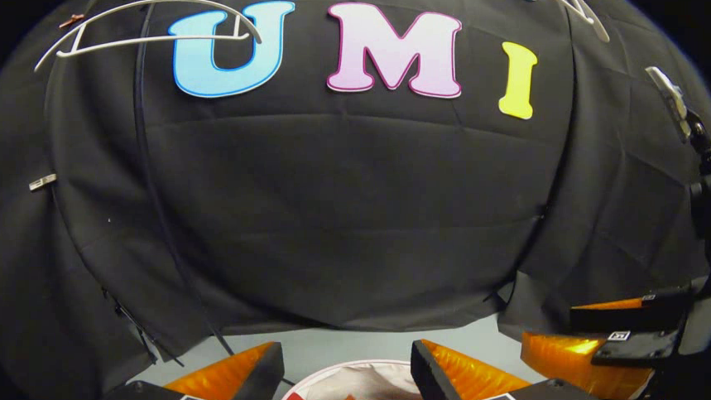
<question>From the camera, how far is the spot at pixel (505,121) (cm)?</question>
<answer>The camera is 60.9 centimeters from the spot at pixel (505,121).</answer>
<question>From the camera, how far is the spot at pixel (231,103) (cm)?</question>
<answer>The camera is 50.5 centimeters from the spot at pixel (231,103).</answer>
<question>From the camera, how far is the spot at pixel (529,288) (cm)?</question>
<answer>The camera is 66.5 centimeters from the spot at pixel (529,288).</answer>
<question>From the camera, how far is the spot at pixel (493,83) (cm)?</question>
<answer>The camera is 57.6 centimeters from the spot at pixel (493,83).</answer>
